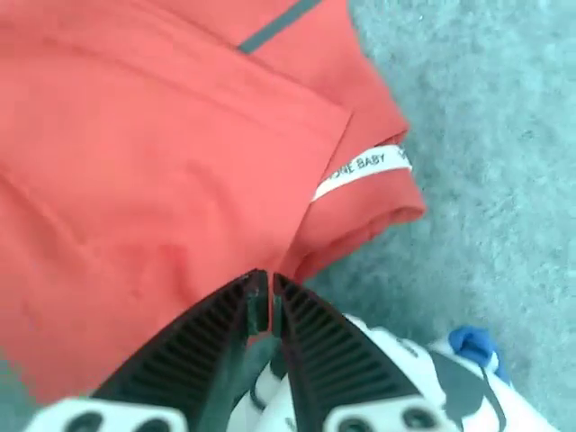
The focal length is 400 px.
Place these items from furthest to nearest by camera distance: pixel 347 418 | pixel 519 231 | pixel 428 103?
1. pixel 519 231
2. pixel 428 103
3. pixel 347 418

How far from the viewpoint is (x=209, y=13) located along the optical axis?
0.15 meters

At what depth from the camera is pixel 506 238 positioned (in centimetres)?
22.4

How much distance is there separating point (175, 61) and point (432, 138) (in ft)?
0.38

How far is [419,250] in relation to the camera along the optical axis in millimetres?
207

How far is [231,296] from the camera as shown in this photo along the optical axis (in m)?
0.11

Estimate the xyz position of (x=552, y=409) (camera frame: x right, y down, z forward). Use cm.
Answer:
(18.3, 13.8, 28.9)

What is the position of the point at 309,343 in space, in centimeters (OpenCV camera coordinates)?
(0.3, 3.0, 9.5)

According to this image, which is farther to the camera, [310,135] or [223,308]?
[310,135]

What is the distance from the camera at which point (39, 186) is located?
0.14 m

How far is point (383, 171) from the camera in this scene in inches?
6.68

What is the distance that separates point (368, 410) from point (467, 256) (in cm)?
16.6

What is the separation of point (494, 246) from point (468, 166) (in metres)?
0.05

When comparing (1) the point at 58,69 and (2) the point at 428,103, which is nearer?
(1) the point at 58,69

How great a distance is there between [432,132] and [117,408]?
16.7cm

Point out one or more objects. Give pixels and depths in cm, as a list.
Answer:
- white neck label [361, 167]: 17.0 cm

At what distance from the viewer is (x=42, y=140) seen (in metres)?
0.14

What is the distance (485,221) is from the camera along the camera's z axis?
0.21 m
